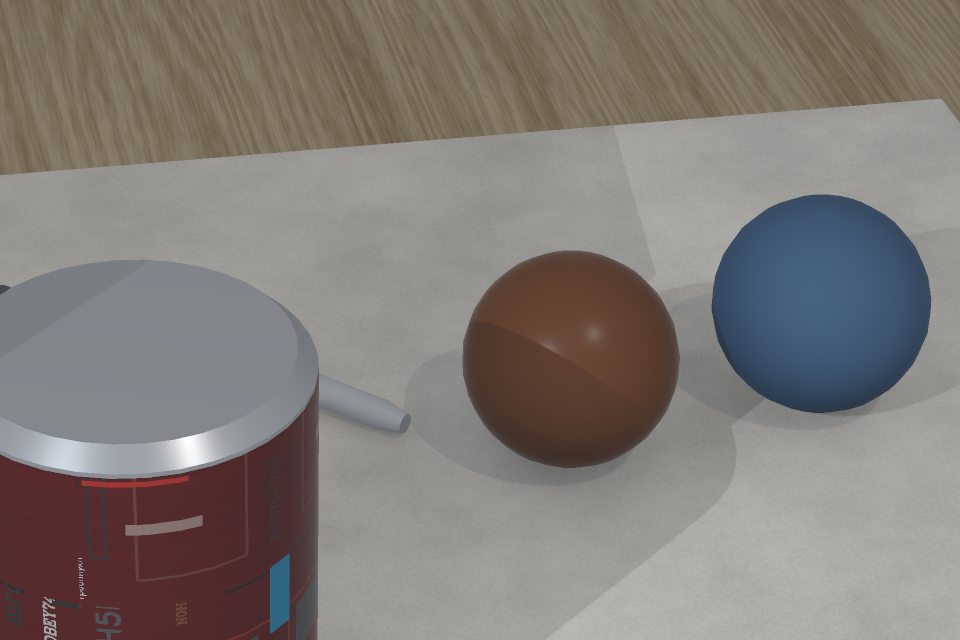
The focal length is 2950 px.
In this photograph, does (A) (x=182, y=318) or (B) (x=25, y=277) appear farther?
(B) (x=25, y=277)

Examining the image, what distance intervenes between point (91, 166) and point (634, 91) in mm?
484

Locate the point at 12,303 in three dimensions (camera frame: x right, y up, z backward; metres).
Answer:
(-0.093, 0.003, -0.587)

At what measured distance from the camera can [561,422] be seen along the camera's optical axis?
707 millimetres

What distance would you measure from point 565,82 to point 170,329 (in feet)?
6.652

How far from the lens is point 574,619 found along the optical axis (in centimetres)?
68.5

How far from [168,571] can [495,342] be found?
0.552 feet

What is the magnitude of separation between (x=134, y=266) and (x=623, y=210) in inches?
10.61

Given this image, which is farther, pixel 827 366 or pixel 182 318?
pixel 827 366

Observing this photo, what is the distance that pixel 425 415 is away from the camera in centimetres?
75.4

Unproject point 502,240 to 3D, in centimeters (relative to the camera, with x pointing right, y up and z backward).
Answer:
(0.6, 2.2, -82.9)

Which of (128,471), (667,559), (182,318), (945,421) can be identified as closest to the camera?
(128,471)

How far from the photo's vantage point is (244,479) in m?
0.558

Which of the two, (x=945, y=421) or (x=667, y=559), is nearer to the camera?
(x=667, y=559)

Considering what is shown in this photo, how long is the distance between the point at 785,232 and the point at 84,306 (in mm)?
215

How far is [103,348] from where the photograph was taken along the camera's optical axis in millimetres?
575

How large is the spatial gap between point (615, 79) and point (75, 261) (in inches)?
71.47

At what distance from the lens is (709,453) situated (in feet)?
2.441

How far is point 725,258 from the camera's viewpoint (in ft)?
2.455

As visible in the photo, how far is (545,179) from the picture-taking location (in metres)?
0.859

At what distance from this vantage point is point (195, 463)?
1.803 ft

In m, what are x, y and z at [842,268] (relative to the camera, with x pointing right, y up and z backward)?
(0.089, 0.013, -0.727)

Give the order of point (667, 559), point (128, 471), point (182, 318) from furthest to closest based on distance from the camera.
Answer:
1. point (667, 559)
2. point (182, 318)
3. point (128, 471)
